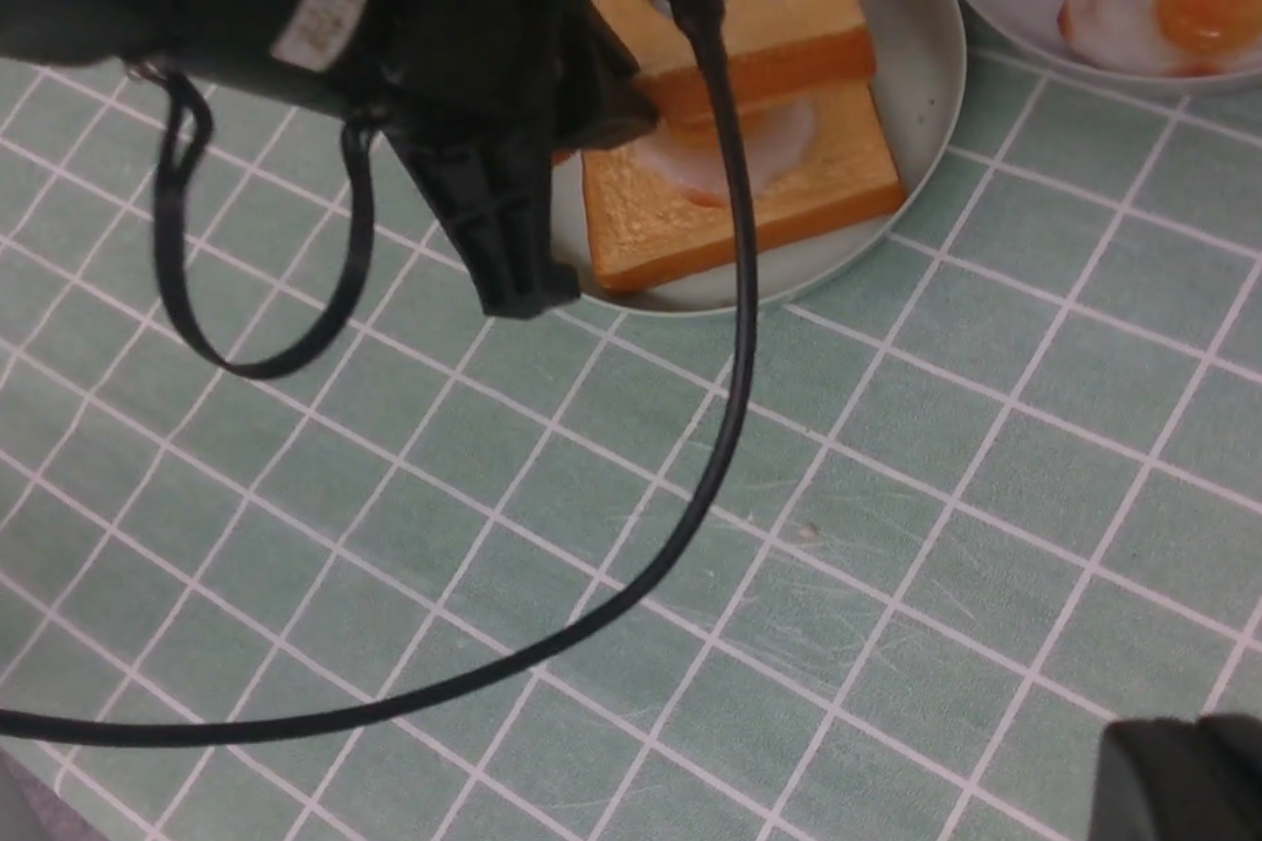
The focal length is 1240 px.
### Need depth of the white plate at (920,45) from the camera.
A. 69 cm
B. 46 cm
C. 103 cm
B

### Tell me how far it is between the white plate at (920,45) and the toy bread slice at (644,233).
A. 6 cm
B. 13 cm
B

